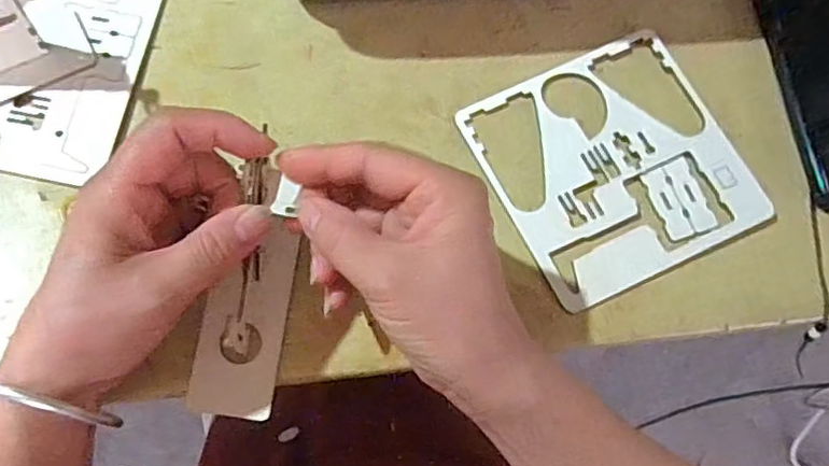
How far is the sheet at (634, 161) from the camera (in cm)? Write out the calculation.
Opposite edges: (508, 218), (713, 116)
Actual size: about 13.8 cm
Apparent size = sqrt((713 - 508)^2 + (218 - 116)^2) = 229 px
Focal length: about 620 px
Depth = focal length * actual size / apparent size = 620 * 13.8 / 229 = 37.4 cm
